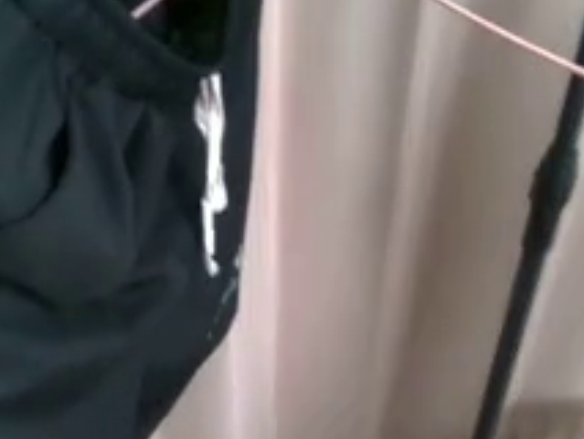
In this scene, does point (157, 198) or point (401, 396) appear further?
point (401, 396)

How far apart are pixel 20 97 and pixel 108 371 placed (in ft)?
0.792

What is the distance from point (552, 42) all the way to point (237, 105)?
46.1 cm

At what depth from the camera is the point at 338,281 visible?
43.53 inches

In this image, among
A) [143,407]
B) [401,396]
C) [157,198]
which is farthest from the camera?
[401,396]

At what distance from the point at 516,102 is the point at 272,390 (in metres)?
0.498

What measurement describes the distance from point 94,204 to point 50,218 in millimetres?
33

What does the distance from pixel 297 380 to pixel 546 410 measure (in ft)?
1.549

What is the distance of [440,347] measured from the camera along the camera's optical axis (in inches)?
50.61

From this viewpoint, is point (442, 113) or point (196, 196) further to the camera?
point (442, 113)

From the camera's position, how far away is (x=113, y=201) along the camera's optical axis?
0.519 metres

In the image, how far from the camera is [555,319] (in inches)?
52.14

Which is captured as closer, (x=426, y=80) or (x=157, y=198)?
(x=157, y=198)

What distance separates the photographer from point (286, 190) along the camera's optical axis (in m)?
1.036

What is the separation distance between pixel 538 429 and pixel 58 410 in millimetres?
1080

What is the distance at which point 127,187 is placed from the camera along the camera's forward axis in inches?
20.69

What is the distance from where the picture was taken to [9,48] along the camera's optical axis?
0.450 meters

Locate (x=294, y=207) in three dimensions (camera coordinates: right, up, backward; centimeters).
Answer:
(0.2, 1.2, -104.8)

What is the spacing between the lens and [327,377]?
3.971ft

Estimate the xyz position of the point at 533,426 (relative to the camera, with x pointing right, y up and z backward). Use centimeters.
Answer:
(39.6, -34.2, -147.2)

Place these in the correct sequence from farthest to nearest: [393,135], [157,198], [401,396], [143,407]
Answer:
[401,396] > [393,135] > [143,407] > [157,198]

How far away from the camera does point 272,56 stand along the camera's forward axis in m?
0.925

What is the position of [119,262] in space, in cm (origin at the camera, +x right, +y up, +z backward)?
(-10.4, -2.6, -53.3)
